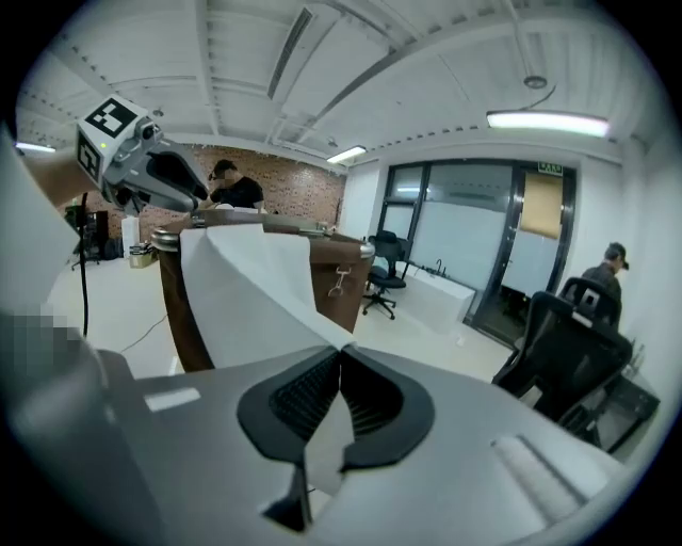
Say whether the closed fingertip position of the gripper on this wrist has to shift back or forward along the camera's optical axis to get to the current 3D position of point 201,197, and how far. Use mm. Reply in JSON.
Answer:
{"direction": "forward", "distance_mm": 62}

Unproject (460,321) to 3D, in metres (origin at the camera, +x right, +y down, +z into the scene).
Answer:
(1.847, 0.849, 2.105)

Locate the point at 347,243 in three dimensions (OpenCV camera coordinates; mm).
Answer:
(10, -43, 290)

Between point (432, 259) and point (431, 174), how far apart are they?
1657 millimetres

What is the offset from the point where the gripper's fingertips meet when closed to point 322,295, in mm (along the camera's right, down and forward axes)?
(-30, 0, 187)

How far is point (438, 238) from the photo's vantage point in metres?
2.591

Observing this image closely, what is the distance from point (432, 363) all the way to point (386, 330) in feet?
2.056

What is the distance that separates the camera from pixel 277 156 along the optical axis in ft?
10.332

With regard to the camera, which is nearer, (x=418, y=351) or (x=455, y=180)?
(x=418, y=351)

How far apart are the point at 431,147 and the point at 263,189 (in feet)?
11.445

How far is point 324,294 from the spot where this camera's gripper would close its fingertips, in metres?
0.190

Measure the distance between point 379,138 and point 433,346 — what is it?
11.789 ft

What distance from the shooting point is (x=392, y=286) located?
1.981 metres

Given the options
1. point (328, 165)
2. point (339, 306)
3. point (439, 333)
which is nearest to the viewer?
point (339, 306)

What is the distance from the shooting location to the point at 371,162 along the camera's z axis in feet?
11.299

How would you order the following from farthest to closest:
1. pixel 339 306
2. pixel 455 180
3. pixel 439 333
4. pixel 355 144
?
pixel 355 144 > pixel 455 180 > pixel 439 333 > pixel 339 306

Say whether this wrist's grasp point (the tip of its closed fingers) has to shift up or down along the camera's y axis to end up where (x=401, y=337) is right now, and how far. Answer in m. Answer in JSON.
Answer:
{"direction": "down", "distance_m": 0.757}

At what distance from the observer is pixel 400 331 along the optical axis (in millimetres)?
1814

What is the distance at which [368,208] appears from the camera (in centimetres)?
358.5

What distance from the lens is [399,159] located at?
294.2cm

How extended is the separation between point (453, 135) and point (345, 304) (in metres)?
3.094

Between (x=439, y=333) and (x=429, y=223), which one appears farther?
(x=429, y=223)

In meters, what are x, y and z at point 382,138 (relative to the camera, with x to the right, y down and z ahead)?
(0.776, -2.521, 2.600)

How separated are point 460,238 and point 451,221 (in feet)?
1.129

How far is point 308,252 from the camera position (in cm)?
23.8

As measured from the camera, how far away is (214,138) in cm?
225.2

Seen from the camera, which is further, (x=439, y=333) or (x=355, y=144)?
(x=355, y=144)
